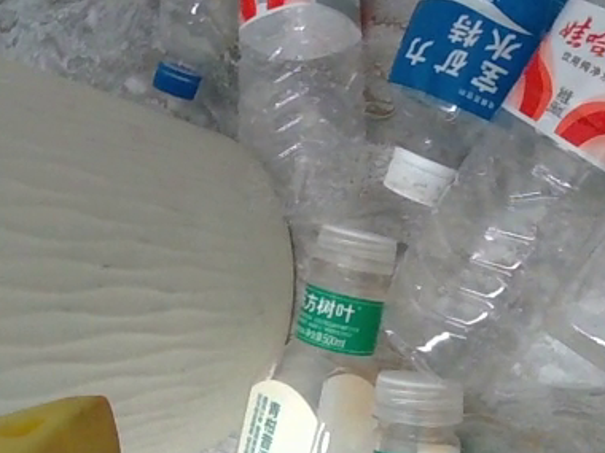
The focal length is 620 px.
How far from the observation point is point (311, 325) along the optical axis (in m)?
0.30

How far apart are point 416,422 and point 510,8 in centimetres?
18.0

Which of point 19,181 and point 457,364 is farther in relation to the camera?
point 457,364

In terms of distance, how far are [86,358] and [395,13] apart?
0.787ft

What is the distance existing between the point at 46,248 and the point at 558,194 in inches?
7.45

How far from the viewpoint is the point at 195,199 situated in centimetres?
31.0

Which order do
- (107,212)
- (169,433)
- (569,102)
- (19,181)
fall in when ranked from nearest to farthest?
(569,102), (19,181), (107,212), (169,433)

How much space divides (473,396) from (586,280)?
0.08 meters

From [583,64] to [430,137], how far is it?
8.3 centimetres

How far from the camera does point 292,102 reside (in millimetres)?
321

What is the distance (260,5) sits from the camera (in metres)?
0.33

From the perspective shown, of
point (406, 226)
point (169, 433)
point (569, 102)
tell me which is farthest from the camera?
point (406, 226)

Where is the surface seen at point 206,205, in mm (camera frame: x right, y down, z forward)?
(-47, -11, 316)

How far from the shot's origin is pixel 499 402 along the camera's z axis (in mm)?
288

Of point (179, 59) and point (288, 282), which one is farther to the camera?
point (179, 59)

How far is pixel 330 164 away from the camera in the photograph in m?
0.35

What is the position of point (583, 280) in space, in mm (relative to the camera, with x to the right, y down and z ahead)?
(124, 24, 265)

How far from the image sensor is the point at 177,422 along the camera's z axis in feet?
0.97

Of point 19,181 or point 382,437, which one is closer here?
point 19,181

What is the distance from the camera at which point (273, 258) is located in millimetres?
348

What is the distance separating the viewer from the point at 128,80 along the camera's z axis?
1.725 feet

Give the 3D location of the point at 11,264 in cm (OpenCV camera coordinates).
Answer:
(-10.1, 1.3, 22.9)

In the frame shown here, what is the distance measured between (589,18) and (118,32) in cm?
43.4
